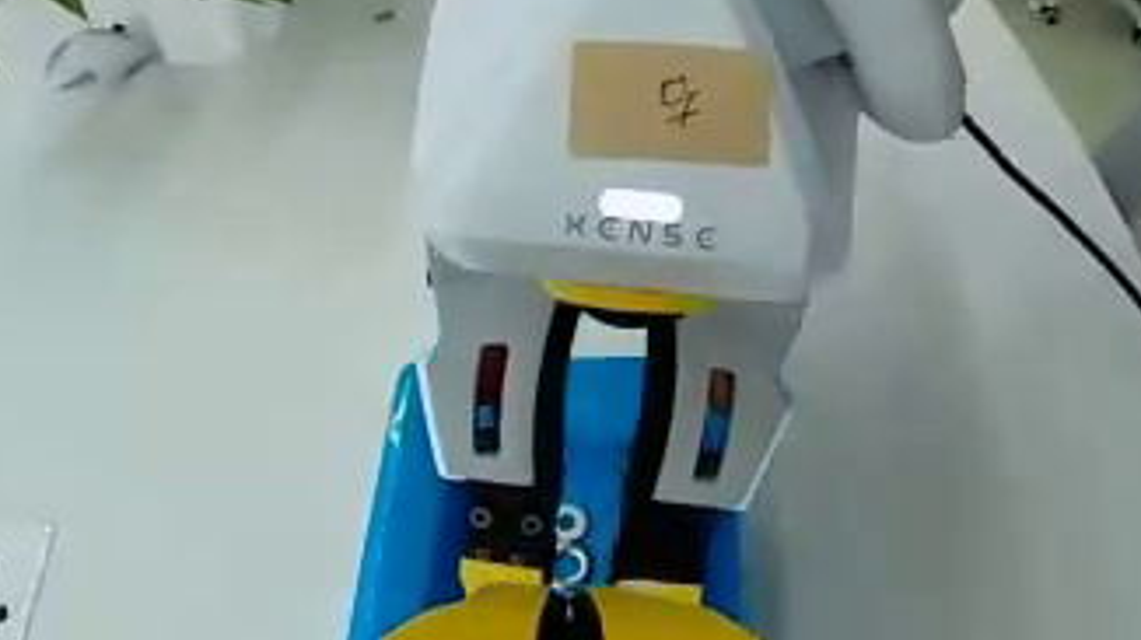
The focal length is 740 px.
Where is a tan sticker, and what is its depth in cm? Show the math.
Position in the image: (677, 103)
Endpoints: (573, 97), (772, 109)
Size in pixels = sqrt((772 - 573)^2 + (109 - 97)^2) = 199 px
True size: about 2.6 cm
Depth = focal length * true size / size in pixels = 740 * 2.6 / 199 = 9.7 cm
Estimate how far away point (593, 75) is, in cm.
9.2
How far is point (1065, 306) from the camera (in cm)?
31.0
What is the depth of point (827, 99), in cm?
10.4
